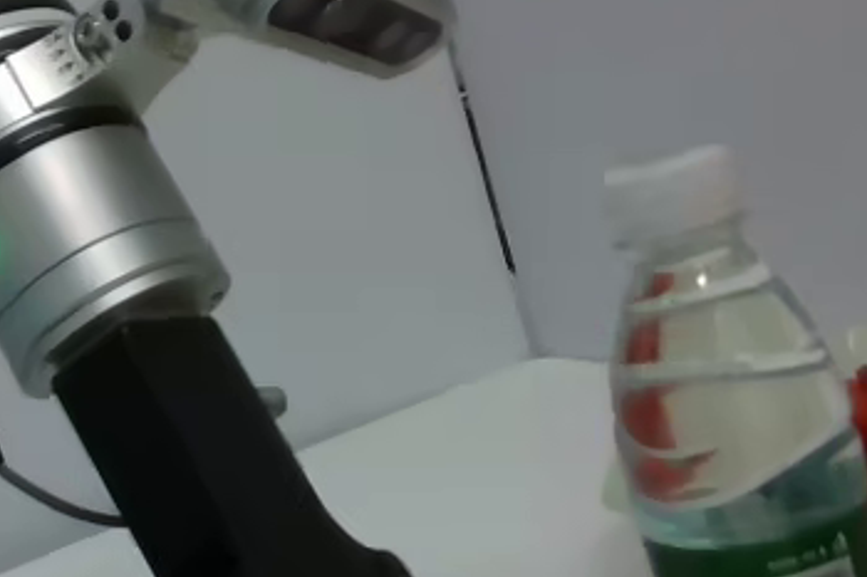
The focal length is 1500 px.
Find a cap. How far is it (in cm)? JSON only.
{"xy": [657, 199], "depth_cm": 37.7}
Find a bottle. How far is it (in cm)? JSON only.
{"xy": [744, 466], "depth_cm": 37.8}
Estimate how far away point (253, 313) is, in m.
0.917
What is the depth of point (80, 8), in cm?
86.8
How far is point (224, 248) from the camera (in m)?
0.907
